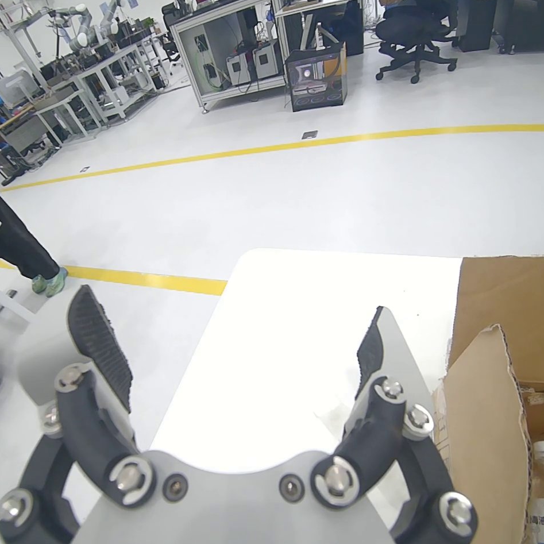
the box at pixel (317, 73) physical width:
0.49 m
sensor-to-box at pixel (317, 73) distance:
2.26 m
